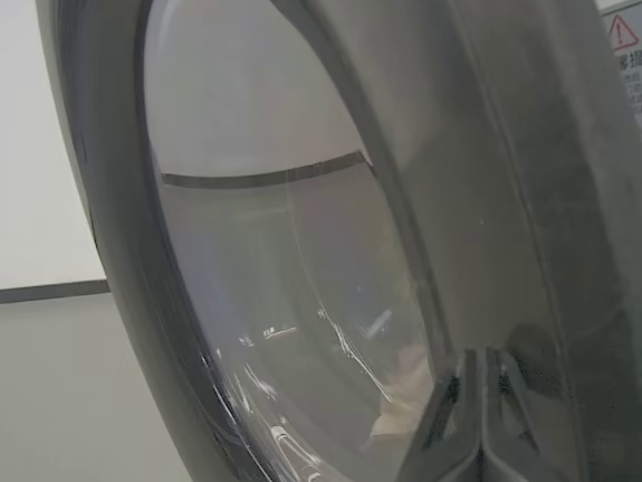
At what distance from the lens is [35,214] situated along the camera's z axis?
5.045 feet

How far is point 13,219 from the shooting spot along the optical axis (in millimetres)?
1548

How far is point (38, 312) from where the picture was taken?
1.58 metres

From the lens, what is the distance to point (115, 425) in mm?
1008

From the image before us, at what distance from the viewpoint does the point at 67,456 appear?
3.113ft

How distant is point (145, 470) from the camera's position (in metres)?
0.87

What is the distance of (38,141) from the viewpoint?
1477mm
